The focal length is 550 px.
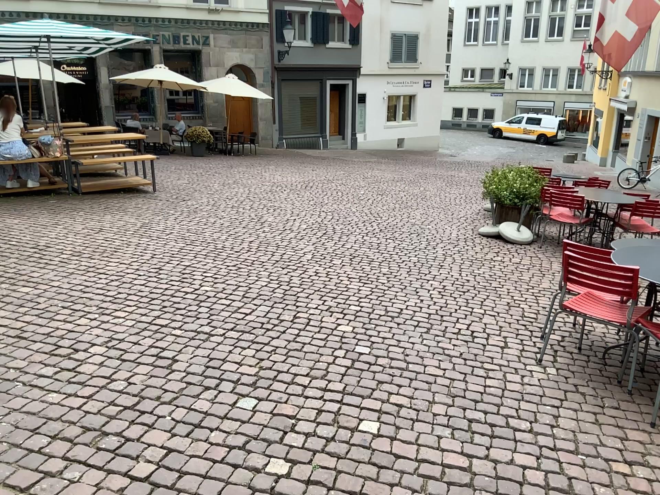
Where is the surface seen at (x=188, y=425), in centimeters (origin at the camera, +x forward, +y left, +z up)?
(249, 62, -81)

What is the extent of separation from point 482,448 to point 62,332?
2497 millimetres

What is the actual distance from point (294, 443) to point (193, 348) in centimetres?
110

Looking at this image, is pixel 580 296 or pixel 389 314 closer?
pixel 580 296

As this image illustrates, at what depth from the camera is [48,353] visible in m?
3.07

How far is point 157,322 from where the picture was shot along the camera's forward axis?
358 cm

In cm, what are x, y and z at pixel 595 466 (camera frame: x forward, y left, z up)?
(238, -118, -95)

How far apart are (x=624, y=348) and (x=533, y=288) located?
122 cm

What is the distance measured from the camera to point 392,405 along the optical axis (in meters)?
2.78

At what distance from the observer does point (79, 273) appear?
4.43 meters

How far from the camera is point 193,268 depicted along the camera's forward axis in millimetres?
4746

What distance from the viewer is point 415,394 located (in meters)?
2.90

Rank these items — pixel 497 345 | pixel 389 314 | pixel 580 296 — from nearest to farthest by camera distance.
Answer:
1. pixel 580 296
2. pixel 497 345
3. pixel 389 314

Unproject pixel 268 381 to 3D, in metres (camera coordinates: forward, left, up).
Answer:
(2.93, 0.30, -0.72)

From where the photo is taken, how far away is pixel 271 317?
3.81m

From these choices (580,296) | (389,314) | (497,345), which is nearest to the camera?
(580,296)

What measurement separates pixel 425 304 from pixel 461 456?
6.25 feet

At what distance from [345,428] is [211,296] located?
1.89 metres

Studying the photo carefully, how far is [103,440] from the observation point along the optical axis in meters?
2.34

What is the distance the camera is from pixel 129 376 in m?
2.88

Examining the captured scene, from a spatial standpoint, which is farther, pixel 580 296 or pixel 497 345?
pixel 497 345

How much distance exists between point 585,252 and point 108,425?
2788 millimetres
